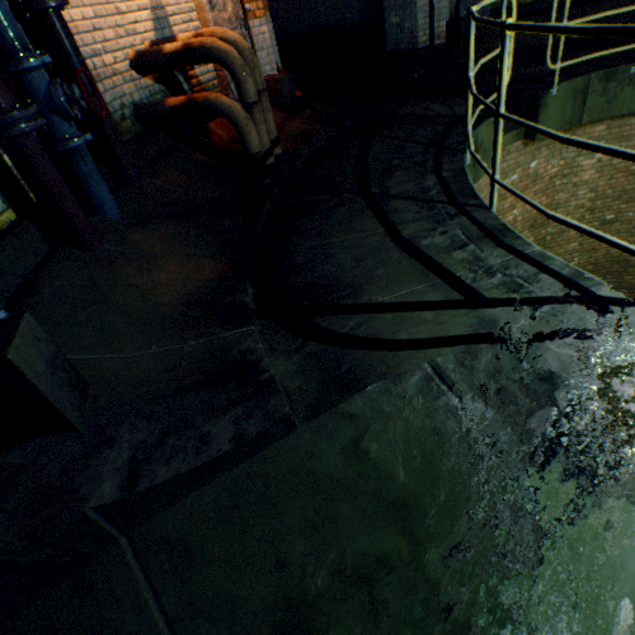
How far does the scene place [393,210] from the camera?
3.63m

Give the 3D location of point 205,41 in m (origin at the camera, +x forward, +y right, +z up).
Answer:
(4.37, -1.11, 2.76)

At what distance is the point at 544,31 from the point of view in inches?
87.9

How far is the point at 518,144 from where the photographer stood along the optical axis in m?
6.45

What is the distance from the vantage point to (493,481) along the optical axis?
1743 millimetres

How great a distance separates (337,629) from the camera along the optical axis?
1.43 meters

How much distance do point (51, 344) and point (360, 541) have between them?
1606 mm

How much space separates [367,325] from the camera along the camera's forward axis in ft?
8.01

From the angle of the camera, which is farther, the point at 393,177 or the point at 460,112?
the point at 460,112

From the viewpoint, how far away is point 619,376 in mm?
1914

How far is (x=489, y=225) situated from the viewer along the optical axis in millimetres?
3090

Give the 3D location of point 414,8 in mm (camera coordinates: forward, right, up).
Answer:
(8039, 1903, 5894)

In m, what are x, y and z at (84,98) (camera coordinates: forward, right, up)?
(3.09, -1.62, 1.52)

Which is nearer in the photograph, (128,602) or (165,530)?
(128,602)

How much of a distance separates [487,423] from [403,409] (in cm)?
39

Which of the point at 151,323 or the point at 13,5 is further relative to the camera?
the point at 13,5

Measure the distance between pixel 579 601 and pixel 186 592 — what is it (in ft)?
4.71

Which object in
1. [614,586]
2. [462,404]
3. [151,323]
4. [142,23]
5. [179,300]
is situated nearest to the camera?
[614,586]

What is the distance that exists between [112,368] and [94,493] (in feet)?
2.64

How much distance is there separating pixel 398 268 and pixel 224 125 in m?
4.04

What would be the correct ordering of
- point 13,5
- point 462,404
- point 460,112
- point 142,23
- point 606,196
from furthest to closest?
1. point 606,196
2. point 460,112
3. point 142,23
4. point 13,5
5. point 462,404

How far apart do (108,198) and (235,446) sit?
9.06 feet

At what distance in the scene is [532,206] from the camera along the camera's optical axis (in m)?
2.70
